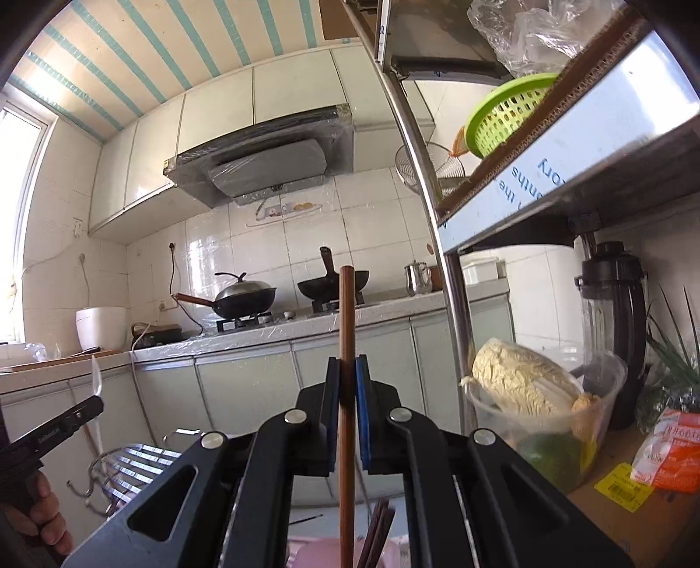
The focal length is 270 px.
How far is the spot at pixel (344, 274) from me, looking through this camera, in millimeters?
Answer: 137 mm.
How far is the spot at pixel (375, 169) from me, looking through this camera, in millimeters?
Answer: 1436 mm.
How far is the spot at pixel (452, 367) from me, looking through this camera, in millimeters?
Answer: 837 mm.
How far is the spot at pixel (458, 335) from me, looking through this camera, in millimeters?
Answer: 388 mm.
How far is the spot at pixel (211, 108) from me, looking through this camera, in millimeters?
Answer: 1057 mm.
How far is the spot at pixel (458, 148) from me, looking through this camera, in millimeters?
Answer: 306 mm.
